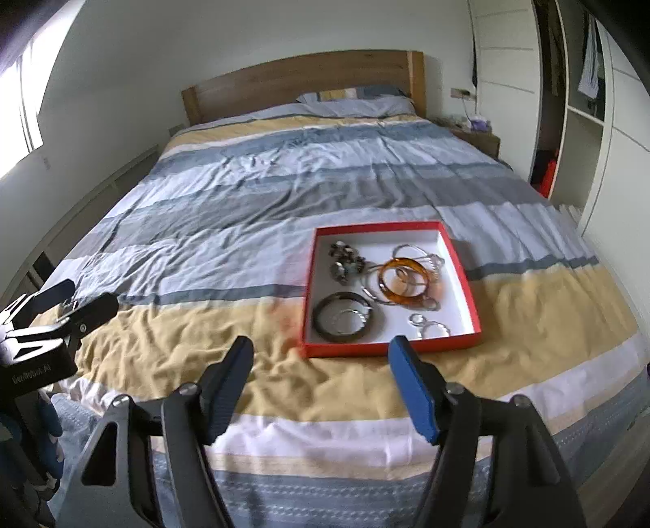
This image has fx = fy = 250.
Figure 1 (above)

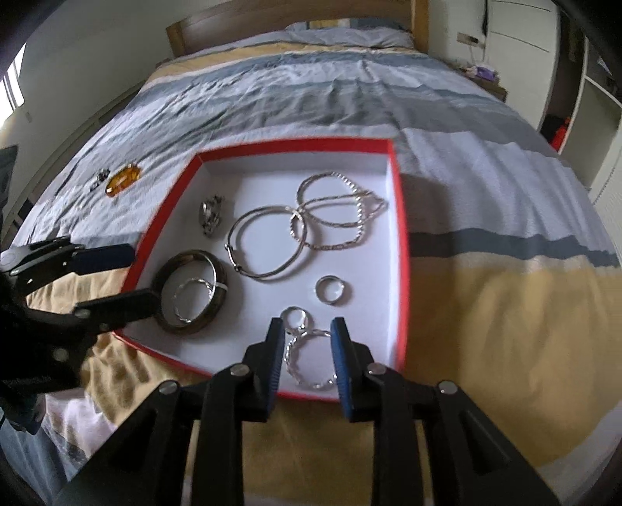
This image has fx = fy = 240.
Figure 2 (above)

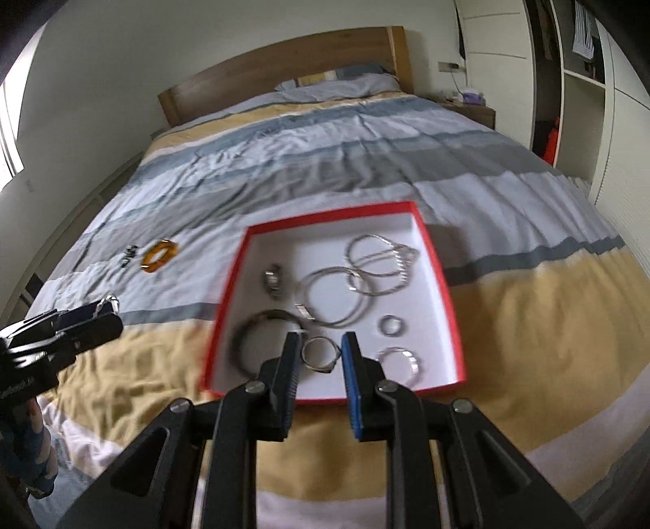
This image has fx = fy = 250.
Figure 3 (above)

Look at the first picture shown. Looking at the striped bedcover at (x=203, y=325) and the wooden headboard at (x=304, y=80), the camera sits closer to the striped bedcover.
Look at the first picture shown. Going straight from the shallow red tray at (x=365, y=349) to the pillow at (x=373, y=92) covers 172 cm.
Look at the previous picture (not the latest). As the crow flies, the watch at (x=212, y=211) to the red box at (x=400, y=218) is 16 cm.
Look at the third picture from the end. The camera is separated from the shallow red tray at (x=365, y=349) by 25 cm.
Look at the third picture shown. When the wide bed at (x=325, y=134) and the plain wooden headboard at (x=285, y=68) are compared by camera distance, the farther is the plain wooden headboard.
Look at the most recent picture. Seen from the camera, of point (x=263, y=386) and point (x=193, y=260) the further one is point (x=193, y=260).
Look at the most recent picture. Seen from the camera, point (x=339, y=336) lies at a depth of 22 cm.
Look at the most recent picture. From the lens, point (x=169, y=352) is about 23 cm away.
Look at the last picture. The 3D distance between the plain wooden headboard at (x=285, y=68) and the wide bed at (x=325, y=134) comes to 117 cm.
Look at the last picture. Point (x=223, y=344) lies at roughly 22 cm from the camera.
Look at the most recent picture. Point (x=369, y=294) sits 24 cm from the camera.
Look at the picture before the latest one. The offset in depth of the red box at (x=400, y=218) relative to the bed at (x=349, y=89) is -22 cm.
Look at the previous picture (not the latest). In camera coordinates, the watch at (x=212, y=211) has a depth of 21 cm.
